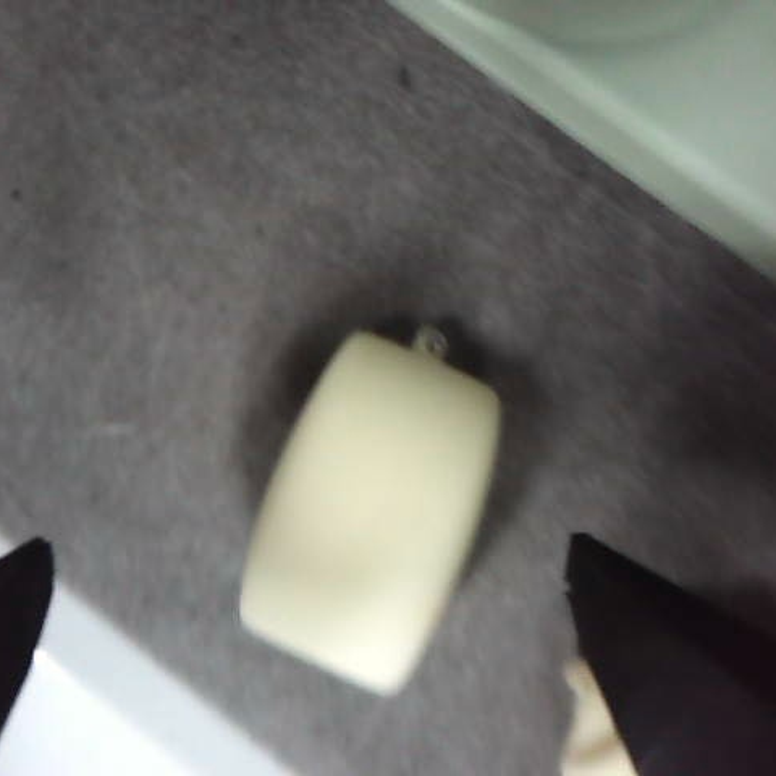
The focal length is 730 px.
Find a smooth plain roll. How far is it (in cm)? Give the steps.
Position in the image: (375, 497)
Edge pixels: (306, 659), (438, 359)
Size in pixels = sqrt((438 - 306)^2 + (659 - 359)^2) = 328 px
Actual size ≈ 6.0 cm
Distance = focal length * actual size / size in pixels = 730 * 6.0 / 328 = 13.4 cm
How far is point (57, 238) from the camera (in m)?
0.168
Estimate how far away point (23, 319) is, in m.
0.173
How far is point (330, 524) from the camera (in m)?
0.123
